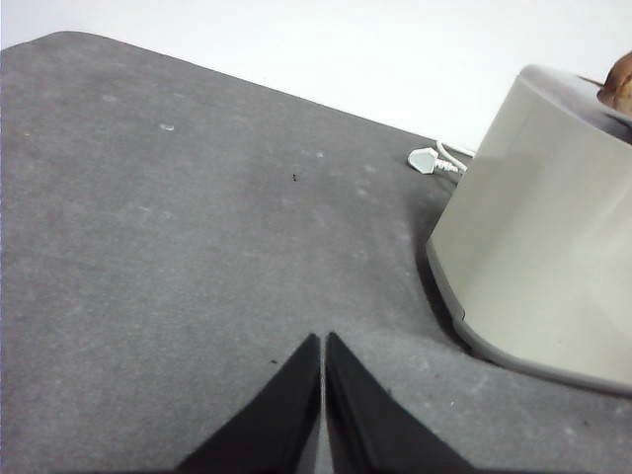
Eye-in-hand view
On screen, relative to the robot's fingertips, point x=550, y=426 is lower.
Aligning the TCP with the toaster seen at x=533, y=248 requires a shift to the right.
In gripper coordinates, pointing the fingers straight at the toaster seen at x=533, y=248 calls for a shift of 0.128 m right and 0.032 m down.
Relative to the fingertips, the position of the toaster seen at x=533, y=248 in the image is higher.
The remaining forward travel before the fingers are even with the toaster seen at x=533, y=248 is 0.152 m.
